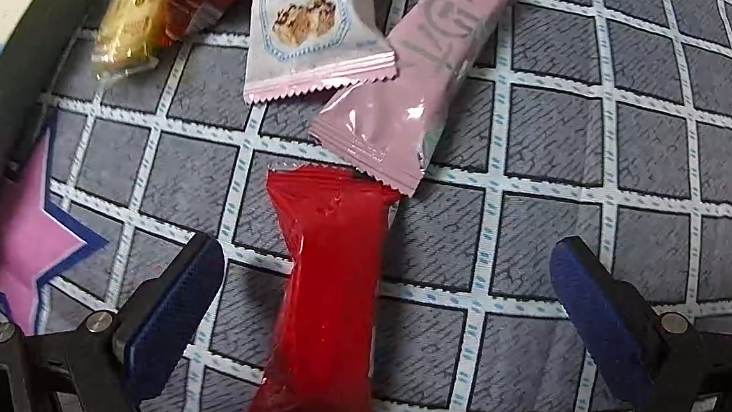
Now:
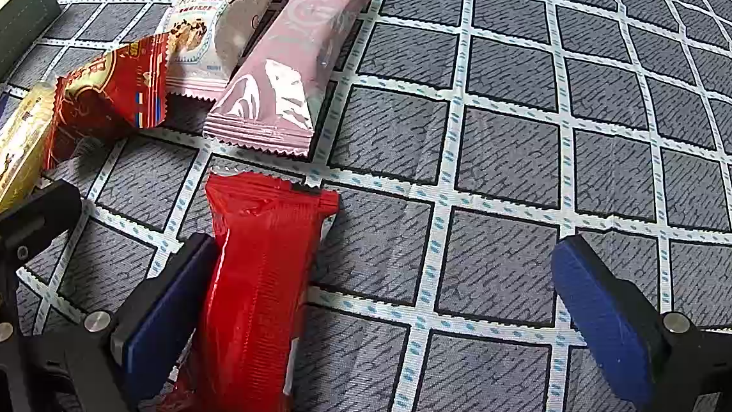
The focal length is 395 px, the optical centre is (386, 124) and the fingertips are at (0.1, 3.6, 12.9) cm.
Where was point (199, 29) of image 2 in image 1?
[322, 7]
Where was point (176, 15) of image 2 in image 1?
[276, 1]
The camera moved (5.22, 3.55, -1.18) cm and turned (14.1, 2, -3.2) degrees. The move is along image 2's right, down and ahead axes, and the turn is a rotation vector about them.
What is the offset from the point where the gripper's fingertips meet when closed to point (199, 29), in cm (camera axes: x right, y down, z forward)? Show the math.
Match in image 1: (322, 7)
Lens distortion: too large to triangulate
Depth by eye ≈ 14.2 cm
Right of the camera ≈ -7.4 cm
Down from the camera ≈ -3.8 cm
From the fingertips = (right, down, depth) − fingertips = (-7.4, -3.8, 14.2) − (0.1, 3.6, 12.9) = (-7.5, -7.4, 1.3) cm
Would closing now pinch that exact spot? no
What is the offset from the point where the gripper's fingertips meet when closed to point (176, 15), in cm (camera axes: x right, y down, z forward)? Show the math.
Match in image 1: (276, 1)
Lens distortion: too large to triangulate
Depth by eye ≈ 15.0 cm
Right of the camera ≈ -9.1 cm
Down from the camera ≈ -4.7 cm
From the fingertips = (right, down, depth) − fingertips = (-9.1, -4.7, 15.0) − (0.1, 3.6, 12.9) = (-9.2, -8.3, 2.1) cm
Would closing now pinch that exact spot? no
